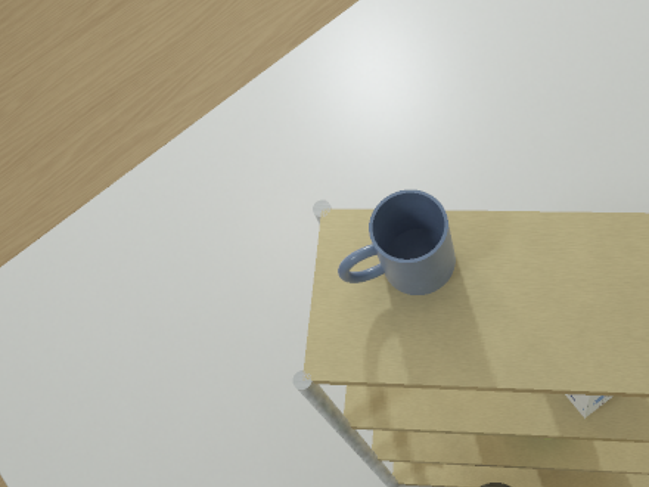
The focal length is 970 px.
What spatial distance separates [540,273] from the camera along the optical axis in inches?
32.96

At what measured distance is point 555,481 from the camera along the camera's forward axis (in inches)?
51.84

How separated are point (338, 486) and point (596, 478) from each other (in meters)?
0.36

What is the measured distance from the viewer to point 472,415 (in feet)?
3.26

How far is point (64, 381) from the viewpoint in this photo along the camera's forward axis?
1.54 meters

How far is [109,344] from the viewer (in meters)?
1.54

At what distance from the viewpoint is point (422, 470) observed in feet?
4.46

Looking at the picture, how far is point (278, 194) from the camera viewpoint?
1.59m

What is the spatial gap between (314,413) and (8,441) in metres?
0.47

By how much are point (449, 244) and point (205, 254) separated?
822 millimetres

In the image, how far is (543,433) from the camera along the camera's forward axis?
0.97m

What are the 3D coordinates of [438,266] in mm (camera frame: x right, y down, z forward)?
(95, 19, 808)

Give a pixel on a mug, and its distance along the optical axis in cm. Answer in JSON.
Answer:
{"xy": [406, 238], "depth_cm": 87.1}

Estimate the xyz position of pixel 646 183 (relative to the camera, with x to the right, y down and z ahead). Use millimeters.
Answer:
(496, -92, 1468)
